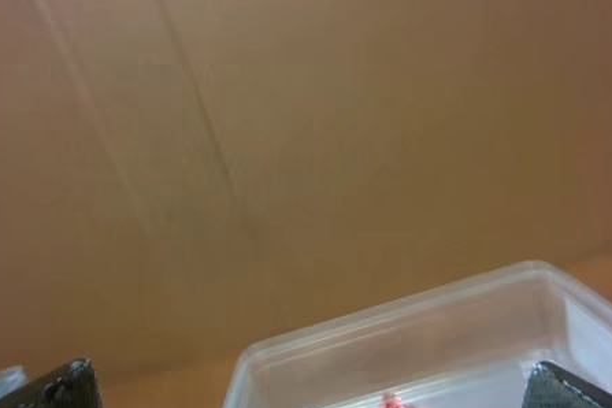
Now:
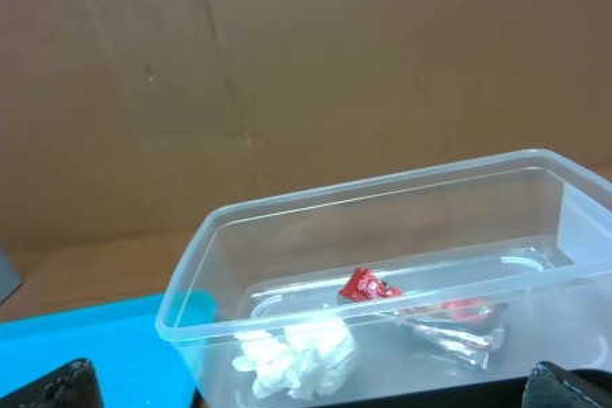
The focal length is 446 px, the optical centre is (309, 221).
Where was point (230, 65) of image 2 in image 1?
[246, 205]
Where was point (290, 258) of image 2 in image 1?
[322, 390]
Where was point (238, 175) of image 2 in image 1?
[261, 301]
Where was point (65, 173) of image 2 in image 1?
[99, 314]
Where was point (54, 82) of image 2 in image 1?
[89, 236]
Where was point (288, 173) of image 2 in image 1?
[307, 294]
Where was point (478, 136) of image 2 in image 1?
[480, 243]
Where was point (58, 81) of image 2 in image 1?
[92, 234]
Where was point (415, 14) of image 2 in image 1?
[406, 147]
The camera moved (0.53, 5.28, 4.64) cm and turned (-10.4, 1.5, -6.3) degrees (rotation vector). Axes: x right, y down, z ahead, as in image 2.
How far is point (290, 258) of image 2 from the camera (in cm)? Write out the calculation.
Match in image 1: (322, 390)
Lens distortion: small
Corrected for the turn = (322, 390) rotated by (10.4, -1.5, 6.3) degrees = (297, 302)
Parallax in y = 302 - 258 = 44 px
Pixels from centre = 302 - 221 = 81 px
Depth = (focal length * move down - pixels from centre * move ahead) / parallax = (446 * 5.28 - 81 * 4.64) / 44 = (2354.88 - 375.84) / 44 = 1979.04 / 44 = 45.0 cm
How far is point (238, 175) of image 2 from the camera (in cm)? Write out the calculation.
Match in image 1: (261, 301)
Lens distortion: small
Corrected for the turn = (261, 301) rotated by (10.4, -1.5, 6.3) degrees = (246, 213)
Parallax in y = 213 - 175 = 38 px
Pixels from centre = 213 - 221 = -8 px
Depth = (focal length * move down - pixels from centre * move ahead) / parallax = (446 * 5.28 - (-8) * 4.64) / 38 = (2354.88 - (-37.12)) / 38 = 2392 / 38 = 62.9 cm
